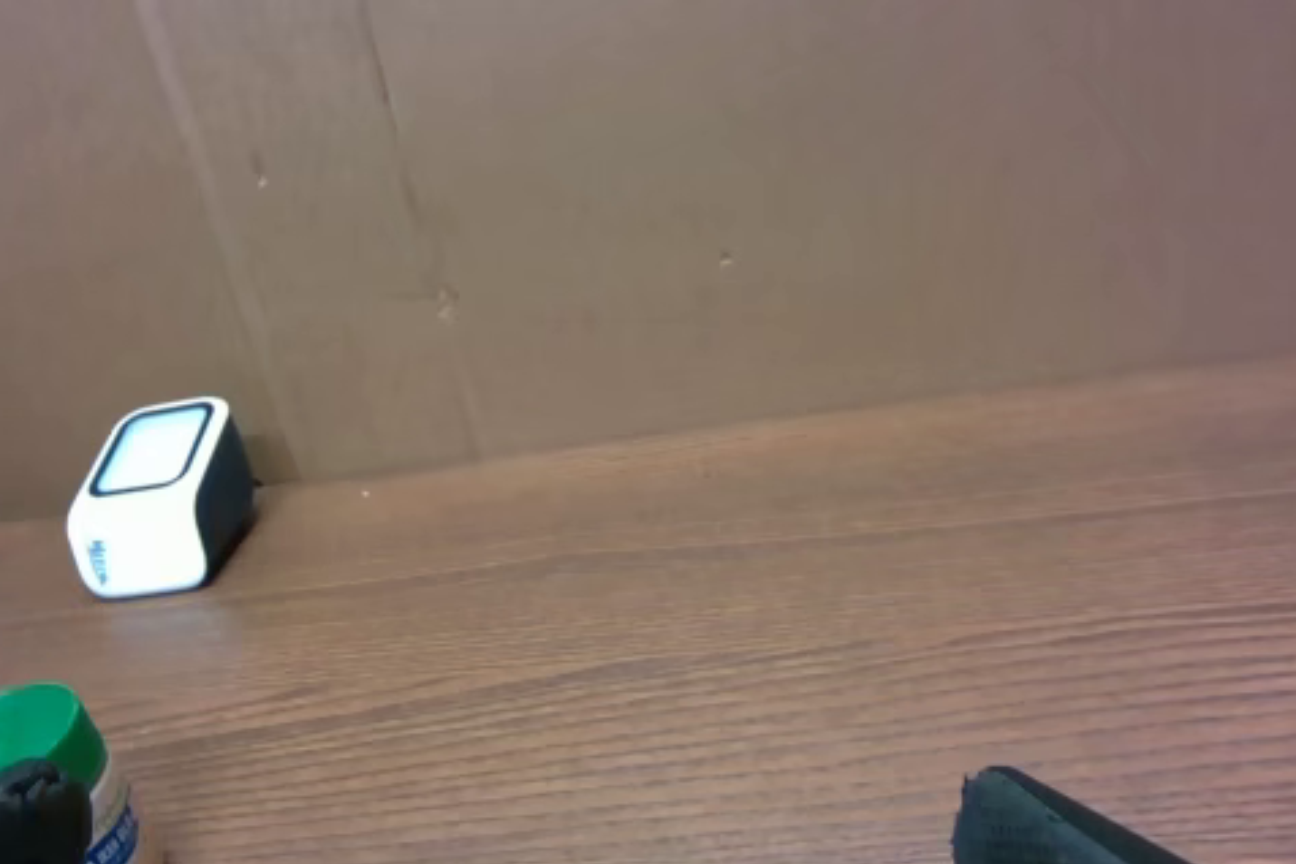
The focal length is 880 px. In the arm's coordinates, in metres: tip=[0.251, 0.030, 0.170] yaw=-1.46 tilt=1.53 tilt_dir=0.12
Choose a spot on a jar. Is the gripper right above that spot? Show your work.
Jar: at (31, 721)
Spot straight below the gripper: below the picture
Offset right in the picture ≈ -0.206 m
Offset up in the picture ≈ 0.171 m
Picture right, in the arm's axes = (cos(yaw), sin(yaw)) = (cos(-1.46), sin(-1.46)) = (0.111, -0.994)
Picture up, in the arm's axes = (-sin(yaw), cos(yaw)) = (0.994, 0.111)
Move = offset right × picture right + offset up × picture up = -0.206 × (0.111, -0.994) + 0.171 × (0.994, 0.111) = (0.147, 0.224) m
Target = tip + move = (0.251, 0.030) + (0.147, 0.224) = (0.398, 0.254) m
Length of the move = √(0.147² + 0.224²) = 0.268 m
Lined up (within 0.02 m)? 0.268 ≥ 0.02, so no
